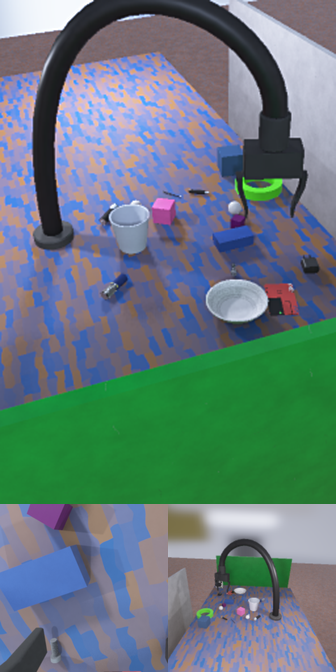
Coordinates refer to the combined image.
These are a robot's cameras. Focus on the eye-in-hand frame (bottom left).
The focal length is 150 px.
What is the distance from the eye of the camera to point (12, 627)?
0.206 m

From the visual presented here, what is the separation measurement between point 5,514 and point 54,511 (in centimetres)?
6.0

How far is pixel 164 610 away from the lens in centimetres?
16.5

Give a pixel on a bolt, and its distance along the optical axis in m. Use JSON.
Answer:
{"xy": [55, 651], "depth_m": 0.197}

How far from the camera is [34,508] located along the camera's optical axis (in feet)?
0.435

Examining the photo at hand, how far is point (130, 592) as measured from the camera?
166 mm

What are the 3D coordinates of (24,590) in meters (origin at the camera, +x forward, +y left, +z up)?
(0.158, 0.055, -0.002)

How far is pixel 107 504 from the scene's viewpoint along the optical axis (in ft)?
0.466

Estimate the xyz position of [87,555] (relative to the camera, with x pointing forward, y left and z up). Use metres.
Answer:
(0.161, -0.005, 0.034)

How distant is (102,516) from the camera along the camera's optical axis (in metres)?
0.146

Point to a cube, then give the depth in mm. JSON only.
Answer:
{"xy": [50, 512], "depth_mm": 131}

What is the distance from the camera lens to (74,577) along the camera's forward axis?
0.145 meters

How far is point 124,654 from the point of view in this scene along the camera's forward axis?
0.194 metres

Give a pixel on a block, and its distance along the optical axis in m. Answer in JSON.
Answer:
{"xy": [43, 578], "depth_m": 0.150}
